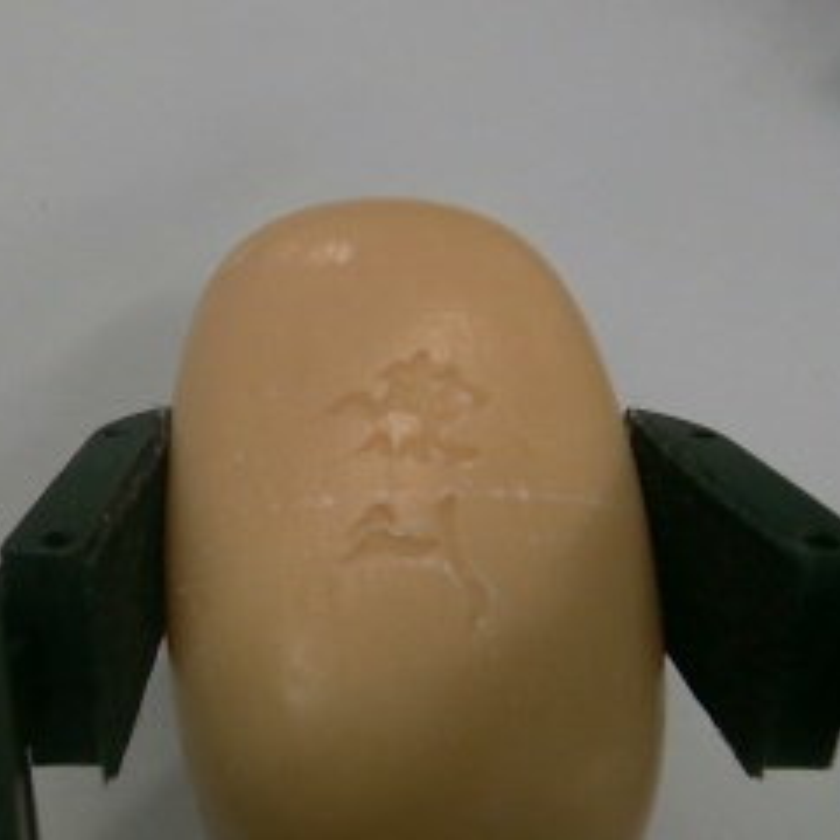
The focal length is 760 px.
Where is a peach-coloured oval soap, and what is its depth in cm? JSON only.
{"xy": [414, 603], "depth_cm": 7.4}
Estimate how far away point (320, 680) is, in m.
0.07
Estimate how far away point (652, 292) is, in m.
0.17
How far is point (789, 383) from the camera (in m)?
0.16
